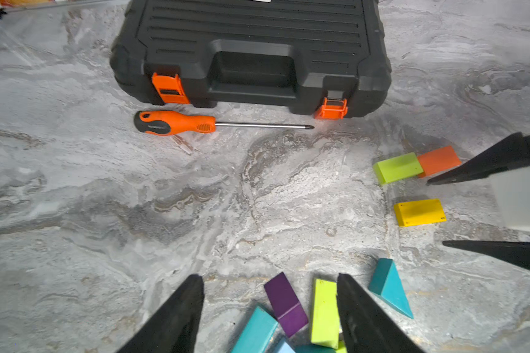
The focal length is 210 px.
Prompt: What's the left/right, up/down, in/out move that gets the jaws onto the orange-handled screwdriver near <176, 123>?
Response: The fingertips need to go 13.1 centimetres left, 0.9 centimetres up and 22.5 centimetres forward.

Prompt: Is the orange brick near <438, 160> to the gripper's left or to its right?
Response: Right!

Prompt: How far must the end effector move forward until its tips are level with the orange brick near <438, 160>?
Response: 21.1 centimetres ahead.

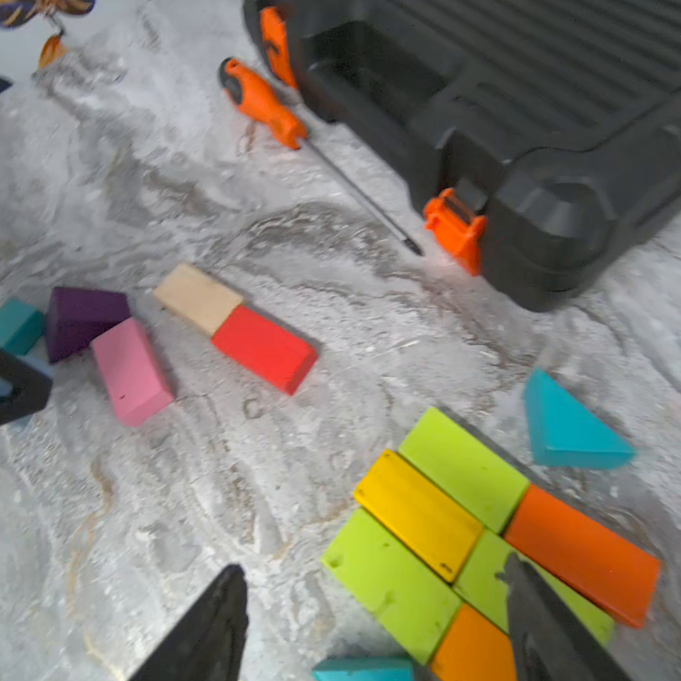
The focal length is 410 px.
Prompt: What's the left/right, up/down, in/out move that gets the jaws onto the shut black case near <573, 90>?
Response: The fingertips need to go 10.6 centimetres right, 10.8 centimetres up and 20.3 centimetres forward.

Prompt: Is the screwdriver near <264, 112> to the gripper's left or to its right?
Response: Left!

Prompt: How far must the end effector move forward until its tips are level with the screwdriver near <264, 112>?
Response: 32.5 centimetres ahead.

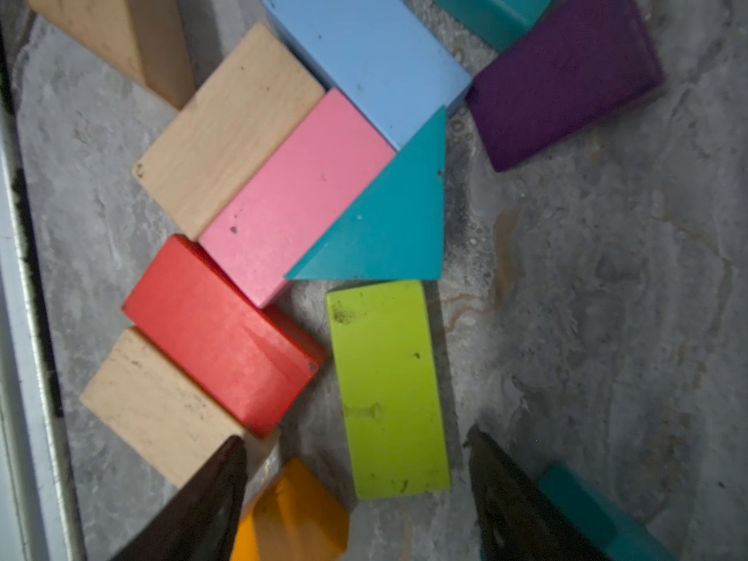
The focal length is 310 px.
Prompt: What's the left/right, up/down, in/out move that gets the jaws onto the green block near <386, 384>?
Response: The fingertips need to go 0.7 centimetres right, 1.9 centimetres up and 0.7 centimetres forward.

